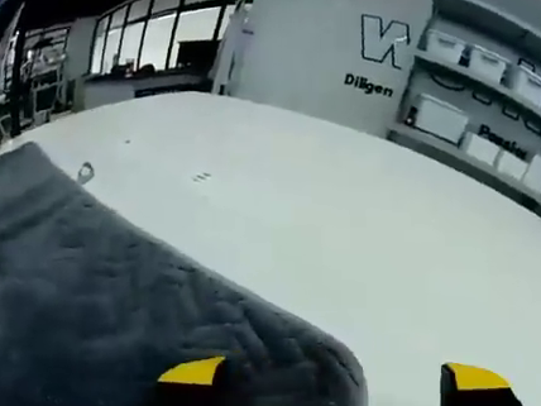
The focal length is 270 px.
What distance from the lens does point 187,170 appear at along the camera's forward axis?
1.078 feet

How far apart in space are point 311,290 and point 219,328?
0.072m

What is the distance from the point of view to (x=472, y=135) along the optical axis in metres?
1.429

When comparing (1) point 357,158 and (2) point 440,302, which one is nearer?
(2) point 440,302

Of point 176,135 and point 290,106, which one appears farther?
point 290,106

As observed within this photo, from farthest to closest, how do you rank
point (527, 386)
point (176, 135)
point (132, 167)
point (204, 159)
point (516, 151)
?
point (516, 151) → point (176, 135) → point (204, 159) → point (132, 167) → point (527, 386)

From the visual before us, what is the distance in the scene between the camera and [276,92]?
255.8 centimetres

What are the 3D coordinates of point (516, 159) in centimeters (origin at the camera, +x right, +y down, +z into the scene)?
(170.3, -40.1, 130.0)

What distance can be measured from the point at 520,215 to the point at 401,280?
0.554 metres

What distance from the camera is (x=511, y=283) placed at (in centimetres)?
20.4

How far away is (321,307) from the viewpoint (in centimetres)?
16.3

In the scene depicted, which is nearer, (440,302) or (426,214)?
(440,302)

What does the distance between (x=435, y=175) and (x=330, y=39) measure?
222.9cm

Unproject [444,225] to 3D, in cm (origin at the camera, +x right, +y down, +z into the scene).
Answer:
(22.9, 2.5, 30.1)

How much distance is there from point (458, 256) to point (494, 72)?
6.202ft

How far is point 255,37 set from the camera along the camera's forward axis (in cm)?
240.1

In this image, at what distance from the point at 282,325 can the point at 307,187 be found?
0.686 feet

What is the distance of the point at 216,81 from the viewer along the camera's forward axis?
2373mm

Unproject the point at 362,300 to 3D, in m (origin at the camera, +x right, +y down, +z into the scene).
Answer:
(0.064, 0.069, 0.172)

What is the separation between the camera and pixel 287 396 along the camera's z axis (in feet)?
0.336

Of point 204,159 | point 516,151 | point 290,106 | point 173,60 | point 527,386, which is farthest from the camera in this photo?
point 173,60

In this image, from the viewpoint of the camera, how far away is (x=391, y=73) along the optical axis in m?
2.019

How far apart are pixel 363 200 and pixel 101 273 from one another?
291 millimetres
